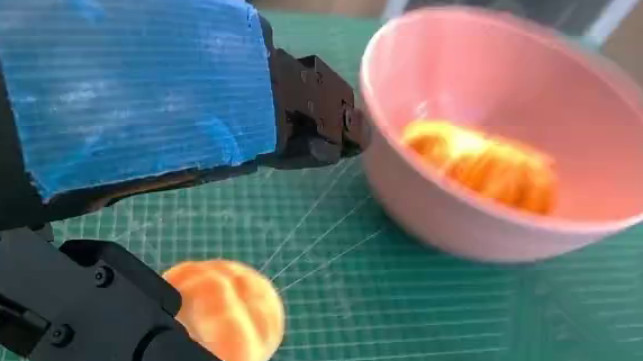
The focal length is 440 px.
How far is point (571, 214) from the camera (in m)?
0.287
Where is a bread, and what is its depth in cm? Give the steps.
Pixel: (509, 172)
Edge pixels: (404, 133), (557, 190)
Size in the image = sqrt((557 - 404)**2 + (190 - 133)**2) = 163 px
Real size ~ 9.9 cm
Depth = focal length * real size / size in the image = 440 * 9.9 / 163 = 26.7 cm
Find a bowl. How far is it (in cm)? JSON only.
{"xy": [481, 70], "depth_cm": 34.7}
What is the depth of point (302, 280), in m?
0.280
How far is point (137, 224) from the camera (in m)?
0.284
